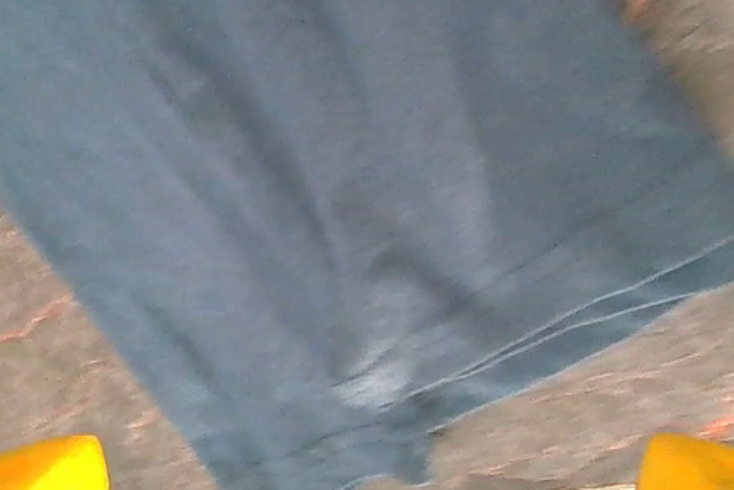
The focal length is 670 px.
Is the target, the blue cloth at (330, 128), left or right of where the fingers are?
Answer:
Left
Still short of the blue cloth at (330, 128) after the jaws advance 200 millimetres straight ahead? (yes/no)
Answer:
No
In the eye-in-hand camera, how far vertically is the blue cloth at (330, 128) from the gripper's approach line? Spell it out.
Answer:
Ten millimetres up
